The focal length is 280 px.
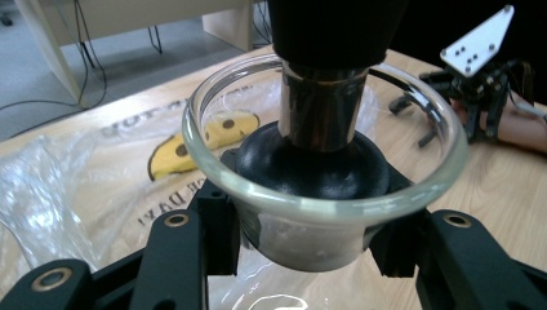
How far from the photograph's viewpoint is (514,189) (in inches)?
13.59

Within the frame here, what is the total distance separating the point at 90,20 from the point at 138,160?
55.91 inches

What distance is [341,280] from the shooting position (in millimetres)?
253

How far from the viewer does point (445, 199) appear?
1.076 ft

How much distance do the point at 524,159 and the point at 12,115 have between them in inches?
74.98

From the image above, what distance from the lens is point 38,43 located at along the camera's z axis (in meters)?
1.550

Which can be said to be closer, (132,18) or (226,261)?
(226,261)

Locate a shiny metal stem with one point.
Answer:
(321, 106)

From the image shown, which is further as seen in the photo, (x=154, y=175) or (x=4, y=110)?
(x=4, y=110)

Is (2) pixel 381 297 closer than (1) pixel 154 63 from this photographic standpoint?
Yes

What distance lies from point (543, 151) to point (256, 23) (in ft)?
7.096

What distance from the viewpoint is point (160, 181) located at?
1.011ft

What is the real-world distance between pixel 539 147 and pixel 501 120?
67 millimetres

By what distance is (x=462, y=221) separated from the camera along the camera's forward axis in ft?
0.228

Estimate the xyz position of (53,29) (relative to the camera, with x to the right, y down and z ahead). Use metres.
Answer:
(-0.978, -0.560, 1.235)

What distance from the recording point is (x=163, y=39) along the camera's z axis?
2.053m

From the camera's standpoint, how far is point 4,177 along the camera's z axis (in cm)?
17.6

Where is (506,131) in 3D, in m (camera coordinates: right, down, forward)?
(0.313, -0.032, 0.373)
